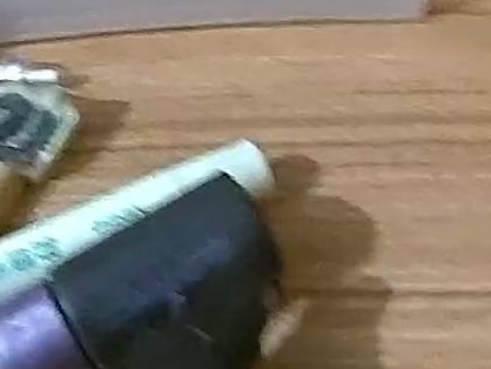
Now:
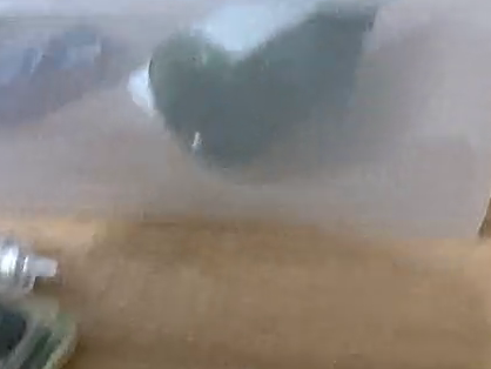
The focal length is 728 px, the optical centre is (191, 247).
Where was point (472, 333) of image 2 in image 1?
[424, 90]
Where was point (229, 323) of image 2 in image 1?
[210, 99]
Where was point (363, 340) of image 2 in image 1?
[328, 100]
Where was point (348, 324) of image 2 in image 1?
[313, 90]
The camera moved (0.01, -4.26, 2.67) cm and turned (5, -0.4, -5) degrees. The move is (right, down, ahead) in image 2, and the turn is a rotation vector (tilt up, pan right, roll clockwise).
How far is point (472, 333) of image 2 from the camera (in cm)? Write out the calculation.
In image 1: (424, 90)
Lens distortion: too large to triangulate
Depth by eye ≈ 16.9 cm
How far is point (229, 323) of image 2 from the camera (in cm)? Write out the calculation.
In image 1: (210, 99)
Lens distortion: small
Corrected for the turn = (210, 99) rotated by (-5, 0.4, 5) degrees = (225, 166)
Disparity in y = 166 - 323 = -157 px
Pixels from centre = 166 - 247 = -81 px
Depth = (focal length × move down - pixels from centre × move ahead) / disparity = (728 × (-4.26) - (-81) × 2.67) / (-157) = (-3101.28 - (-216.27)) / (-157) = -2885.01 / (-157) = 18.4 cm
